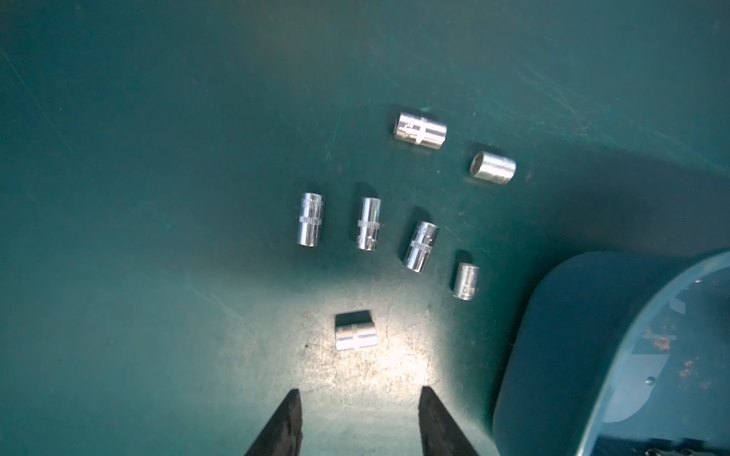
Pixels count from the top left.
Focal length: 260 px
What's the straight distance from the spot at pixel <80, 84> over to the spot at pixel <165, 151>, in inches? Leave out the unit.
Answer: 1.7
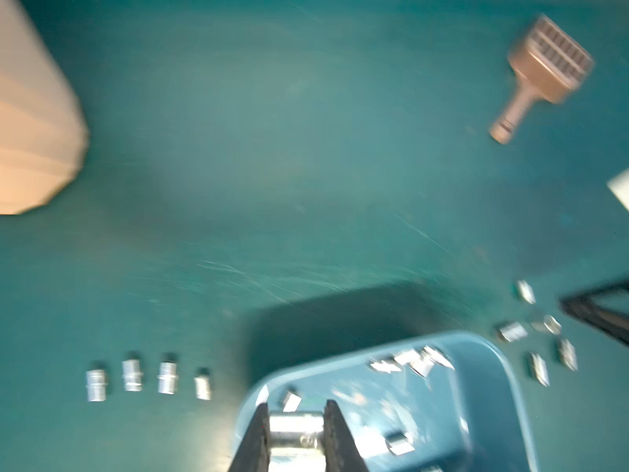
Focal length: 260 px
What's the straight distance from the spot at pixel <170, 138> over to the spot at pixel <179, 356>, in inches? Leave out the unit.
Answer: 8.2
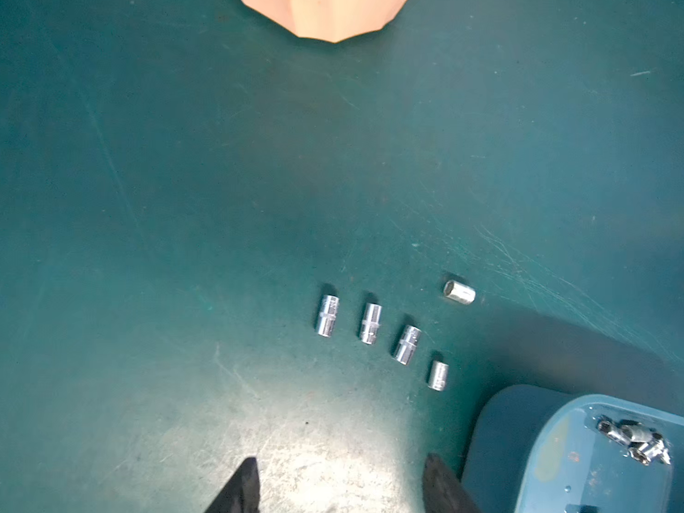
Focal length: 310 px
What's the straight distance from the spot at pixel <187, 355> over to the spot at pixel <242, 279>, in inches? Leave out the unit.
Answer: 2.1
